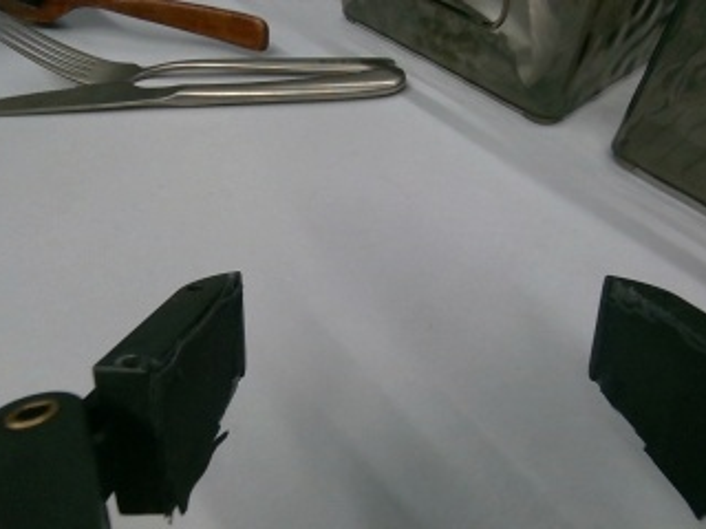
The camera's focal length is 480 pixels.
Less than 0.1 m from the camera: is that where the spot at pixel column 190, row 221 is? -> No
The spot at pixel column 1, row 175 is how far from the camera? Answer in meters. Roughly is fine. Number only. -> 0.21
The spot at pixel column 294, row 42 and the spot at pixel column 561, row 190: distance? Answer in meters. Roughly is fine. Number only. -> 0.17
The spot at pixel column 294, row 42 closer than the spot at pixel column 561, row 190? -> No
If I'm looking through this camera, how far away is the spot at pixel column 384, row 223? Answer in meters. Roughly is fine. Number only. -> 0.18
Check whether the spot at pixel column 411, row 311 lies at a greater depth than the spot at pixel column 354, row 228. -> No
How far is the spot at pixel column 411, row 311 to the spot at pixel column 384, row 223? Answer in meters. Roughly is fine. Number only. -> 0.04
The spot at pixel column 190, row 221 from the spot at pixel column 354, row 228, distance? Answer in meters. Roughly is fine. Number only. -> 0.06
